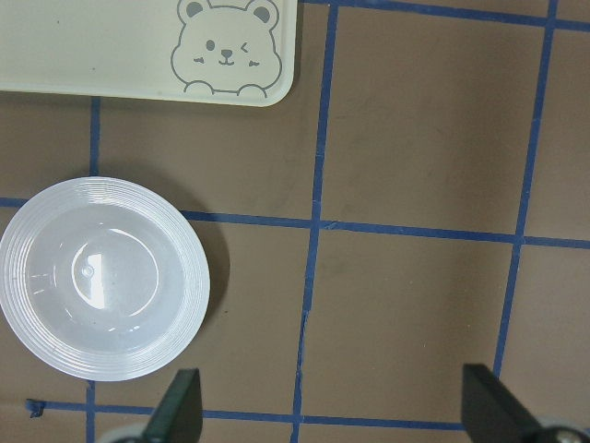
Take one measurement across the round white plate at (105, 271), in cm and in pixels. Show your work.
Actual span ≈ 22.6 cm
Edges: (104, 177), (104, 380)
Apparent span = 380 − 177 = 203 px
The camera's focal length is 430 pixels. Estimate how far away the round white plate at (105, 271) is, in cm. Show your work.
Distance from the camera = focal length × actual span ÷ apparent span = 430 × 22.6 ÷ 203 = 47.9 cm
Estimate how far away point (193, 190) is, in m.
0.473
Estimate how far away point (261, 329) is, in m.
0.501
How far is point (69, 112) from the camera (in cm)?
45.4
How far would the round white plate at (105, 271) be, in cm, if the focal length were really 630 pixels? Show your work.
Distance from the camera = focal length × actual span ÷ apparent span = 630 × 22.6 ÷ 203 = 70.1 cm
